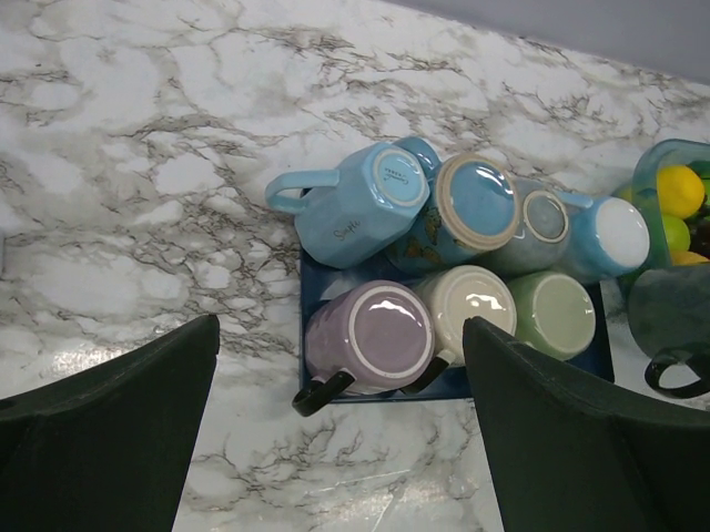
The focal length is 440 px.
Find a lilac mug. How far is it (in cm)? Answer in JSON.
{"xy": [371, 337], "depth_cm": 32.1}
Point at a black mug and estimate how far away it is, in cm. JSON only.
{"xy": [669, 298], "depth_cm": 34.8}
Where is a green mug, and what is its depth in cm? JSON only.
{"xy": [553, 305], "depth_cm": 38.8}
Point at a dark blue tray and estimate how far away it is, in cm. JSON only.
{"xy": [324, 283], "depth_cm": 41.0}
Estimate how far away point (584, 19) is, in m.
0.58
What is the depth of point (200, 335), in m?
0.13
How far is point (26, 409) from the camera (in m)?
0.07
